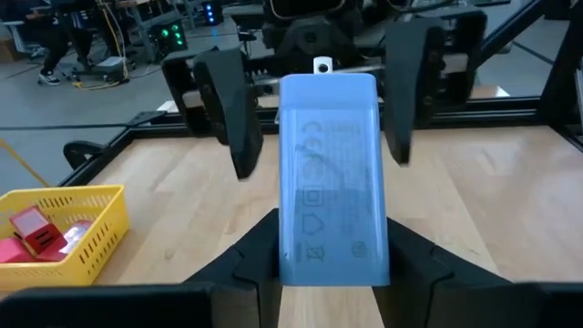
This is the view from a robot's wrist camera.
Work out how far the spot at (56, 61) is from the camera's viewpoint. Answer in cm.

389.2

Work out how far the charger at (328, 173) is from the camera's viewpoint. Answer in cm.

7.0

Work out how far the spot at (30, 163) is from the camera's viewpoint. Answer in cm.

226.6

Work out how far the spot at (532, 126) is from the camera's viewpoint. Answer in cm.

45.6

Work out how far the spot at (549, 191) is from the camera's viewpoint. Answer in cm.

34.0

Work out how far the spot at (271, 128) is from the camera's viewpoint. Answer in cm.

51.4

